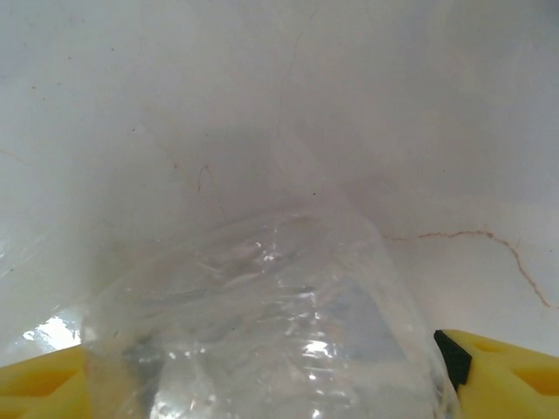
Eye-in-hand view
Prompt: How far does the thin brown vein seen at (489, 236) lie from the point of view of this shot in inches? Roughly is fine. Don't use digits.
Response: Four inches.

Prompt: Need to know the nearer one: the spot at pixel (492, 271) or the spot at pixel (61, 87).
Response: The spot at pixel (61, 87).

Prompt: How far is it from the thin brown vein seen at (489, 236) over to the spot at pixel (184, 365) in inches? Roughly is fine. Don't use digits.
Response: Four inches.

